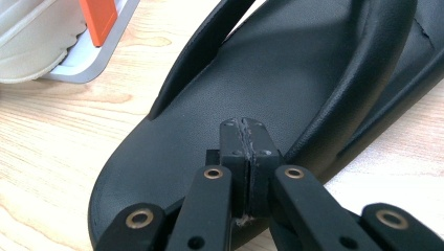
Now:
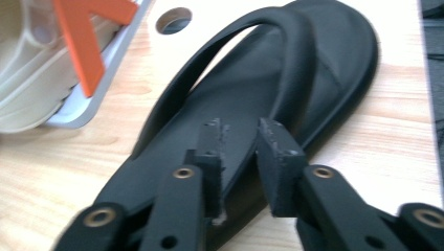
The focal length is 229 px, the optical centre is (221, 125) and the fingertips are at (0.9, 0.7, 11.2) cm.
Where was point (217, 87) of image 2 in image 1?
[259, 36]
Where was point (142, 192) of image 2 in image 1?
[163, 160]
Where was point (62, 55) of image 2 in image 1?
out of view
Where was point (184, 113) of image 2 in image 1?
[217, 66]
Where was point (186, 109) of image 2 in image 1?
[220, 61]
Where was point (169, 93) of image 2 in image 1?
[197, 41]
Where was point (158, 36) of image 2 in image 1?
out of view
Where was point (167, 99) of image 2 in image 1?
[194, 50]
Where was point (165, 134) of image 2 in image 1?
[193, 90]
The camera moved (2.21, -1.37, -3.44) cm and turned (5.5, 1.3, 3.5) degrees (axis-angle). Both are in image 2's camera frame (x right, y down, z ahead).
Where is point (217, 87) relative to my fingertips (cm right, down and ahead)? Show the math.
In image 1: (259, 36)
Lens distortion: small
Corrected for the turn = (259, 36) rotated by (-5.5, -1.3, -3.5) degrees = (248, 59)
Shift in x = 248 - 217 = 31 px
Pixels from centre = 248 - 221 = 27 px
Depth = (focal length × move right - pixels from centre × move ahead) / shift = (229 × 2.21 - 27 × (-3.44)) / 31 = (506.09 - (-92.88)) / 31 = 598.97 / 31 = 19.3 cm
Right of the camera = (x - centre x) × depth / focal length = (217 - 221) × 19.3 / 229 = -0.3 cm
Down from the camera = (y - centre y) × depth / focal length = (87 - 125) × 19.3 / 229 = -3.2 cm
Offset = (right, down, depth) - fingertips = (-0.3, -3.2, 19.3) - (0.9, 0.7, 11.2) = (-1.2, -3.9, 8.1) cm
Between the fingers? no
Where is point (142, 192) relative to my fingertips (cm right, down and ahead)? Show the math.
In image 1: (163, 160)
Lens distortion: small
Corrected for the turn = (163, 160) rotated by (-5.5, -1.3, -3.5) degrees = (159, 187)
Shift in x = 159 - 142 = 17 px
Pixels from centre = 159 - 221 = -62 px
Depth = (focal length × move right - pixels from centre × move ahead) / shift = (229 × 2.21 - (-62) × (-3.44)) / 17 = (506.09 - 213.28) / 17 = 292.81 / 17 = 17.2 cm
Right of the camera = (x - centre x) × depth / focal length = (142 - 221) × 17.2 / 229 = -5.9 cm
Down from the camera = (y - centre y) × depth / focal length = (192 - 125) × 17.2 / 229 = 5.0 cm
Offset = (right, down, depth) - fingertips = (-5.9, 5.0, 17.2) - (0.9, 0.7, 11.2) = (-6.8, 4.3, 6.0) cm
Between the fingers? no
